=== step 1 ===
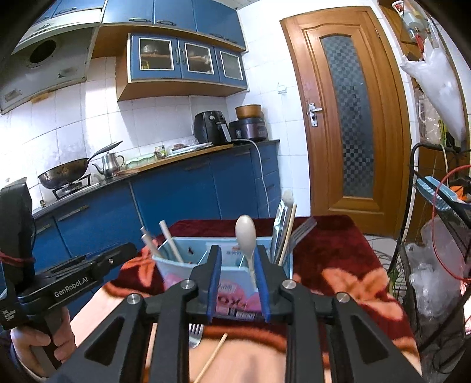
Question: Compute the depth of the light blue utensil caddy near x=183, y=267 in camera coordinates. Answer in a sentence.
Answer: That's 210 millimetres.

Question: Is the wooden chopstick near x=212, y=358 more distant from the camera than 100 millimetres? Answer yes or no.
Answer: Yes

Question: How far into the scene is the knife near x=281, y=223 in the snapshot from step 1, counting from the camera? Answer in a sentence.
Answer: The depth is 229 millimetres.

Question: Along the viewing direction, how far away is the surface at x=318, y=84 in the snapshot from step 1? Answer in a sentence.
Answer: It's 997 millimetres away.

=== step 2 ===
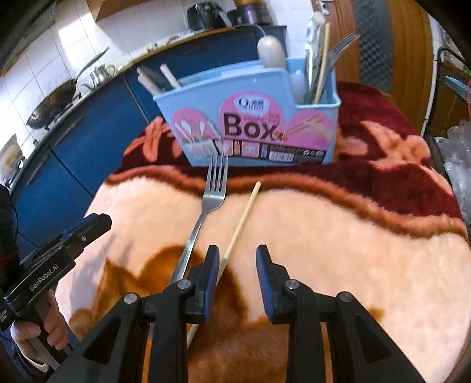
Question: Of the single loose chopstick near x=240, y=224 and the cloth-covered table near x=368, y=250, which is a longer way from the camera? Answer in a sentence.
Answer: The single loose chopstick is deeper.

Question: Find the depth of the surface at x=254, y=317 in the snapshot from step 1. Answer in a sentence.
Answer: It's roughly 221 millimetres from the lens.

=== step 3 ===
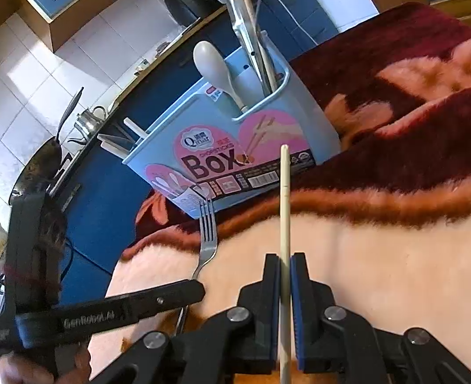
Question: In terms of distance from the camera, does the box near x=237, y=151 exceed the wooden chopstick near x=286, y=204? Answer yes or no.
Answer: Yes

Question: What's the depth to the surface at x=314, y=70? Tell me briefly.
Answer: 347 millimetres, roughly.

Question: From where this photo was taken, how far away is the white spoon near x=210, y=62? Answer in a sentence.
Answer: It's about 223 millimetres away.

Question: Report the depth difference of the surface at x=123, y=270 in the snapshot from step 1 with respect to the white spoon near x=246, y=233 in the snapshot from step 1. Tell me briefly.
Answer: Roughly 124 millimetres.

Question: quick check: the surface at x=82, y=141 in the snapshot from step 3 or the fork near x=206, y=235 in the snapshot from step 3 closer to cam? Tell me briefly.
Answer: The fork near x=206, y=235 in the snapshot from step 3.

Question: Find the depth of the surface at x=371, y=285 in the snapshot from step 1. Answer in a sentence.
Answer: It's roughly 218 millimetres from the lens.

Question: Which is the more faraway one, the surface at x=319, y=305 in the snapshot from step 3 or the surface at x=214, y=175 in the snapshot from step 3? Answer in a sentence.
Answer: The surface at x=214, y=175 in the snapshot from step 3 is the more distant one.

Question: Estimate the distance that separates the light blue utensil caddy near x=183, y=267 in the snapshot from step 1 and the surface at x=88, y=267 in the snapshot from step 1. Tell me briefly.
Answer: Close to 126 millimetres.

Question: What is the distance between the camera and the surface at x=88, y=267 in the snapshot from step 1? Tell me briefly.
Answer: Estimated at 96 millimetres.

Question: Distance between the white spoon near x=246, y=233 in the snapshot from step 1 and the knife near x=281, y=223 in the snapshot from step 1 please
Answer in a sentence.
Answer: My estimate is 48 millimetres.

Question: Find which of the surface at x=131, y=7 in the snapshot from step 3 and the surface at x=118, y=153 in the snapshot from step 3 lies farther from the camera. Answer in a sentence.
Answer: The surface at x=131, y=7 in the snapshot from step 3 is the farther one.

